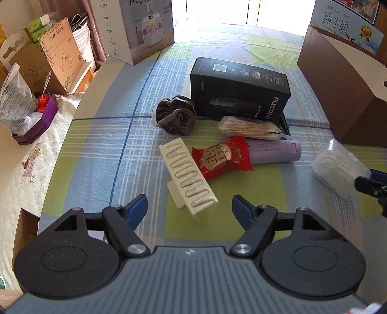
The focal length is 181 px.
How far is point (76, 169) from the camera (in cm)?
22.9
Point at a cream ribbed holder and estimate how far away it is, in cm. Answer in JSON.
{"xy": [186, 174], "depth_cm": 17.7}
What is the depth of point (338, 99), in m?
0.23
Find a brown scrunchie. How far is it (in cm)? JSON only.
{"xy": [175, 116], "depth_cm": 21.4}
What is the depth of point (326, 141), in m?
0.24
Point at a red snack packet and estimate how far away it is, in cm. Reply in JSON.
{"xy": [223, 157], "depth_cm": 20.1}
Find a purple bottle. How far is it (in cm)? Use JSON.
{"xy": [276, 151], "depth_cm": 21.1}
